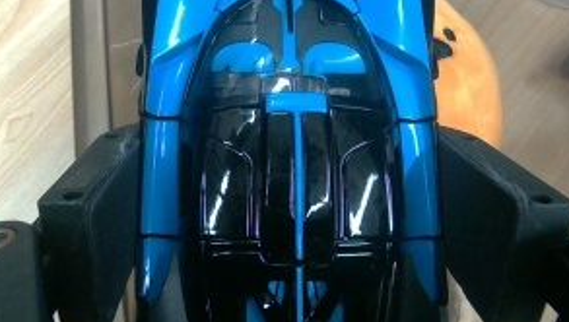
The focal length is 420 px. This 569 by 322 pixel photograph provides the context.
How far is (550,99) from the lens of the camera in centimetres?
25.8

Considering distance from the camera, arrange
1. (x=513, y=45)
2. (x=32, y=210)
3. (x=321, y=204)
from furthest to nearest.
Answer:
(x=513, y=45) → (x=32, y=210) → (x=321, y=204)

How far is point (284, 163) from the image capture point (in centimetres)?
7.3

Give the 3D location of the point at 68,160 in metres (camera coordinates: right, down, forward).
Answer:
(-0.123, 0.000, 0.230)

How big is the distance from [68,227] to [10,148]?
8.29 inches

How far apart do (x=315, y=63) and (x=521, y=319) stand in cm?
5.6

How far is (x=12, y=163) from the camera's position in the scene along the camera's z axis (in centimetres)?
22.7

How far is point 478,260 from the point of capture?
0.078 meters

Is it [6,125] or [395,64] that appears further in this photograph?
[6,125]

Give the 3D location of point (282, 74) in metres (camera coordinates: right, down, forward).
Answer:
(0.000, -0.016, 0.076)

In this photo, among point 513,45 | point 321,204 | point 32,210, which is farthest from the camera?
point 513,45

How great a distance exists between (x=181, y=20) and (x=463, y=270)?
71 mm

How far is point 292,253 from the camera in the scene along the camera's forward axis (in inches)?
2.87

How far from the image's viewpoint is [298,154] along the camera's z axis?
2.87 inches

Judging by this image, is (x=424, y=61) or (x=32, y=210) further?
(x=32, y=210)

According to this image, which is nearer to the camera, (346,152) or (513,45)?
(346,152)

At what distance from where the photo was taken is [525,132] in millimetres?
253

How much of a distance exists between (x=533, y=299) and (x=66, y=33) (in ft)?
0.865

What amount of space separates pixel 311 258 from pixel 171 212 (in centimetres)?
2.7

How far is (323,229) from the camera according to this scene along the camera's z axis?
0.242ft

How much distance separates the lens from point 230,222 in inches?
2.91

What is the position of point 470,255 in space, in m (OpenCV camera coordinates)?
(0.033, 0.017, 0.080)

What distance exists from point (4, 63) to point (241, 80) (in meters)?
0.234
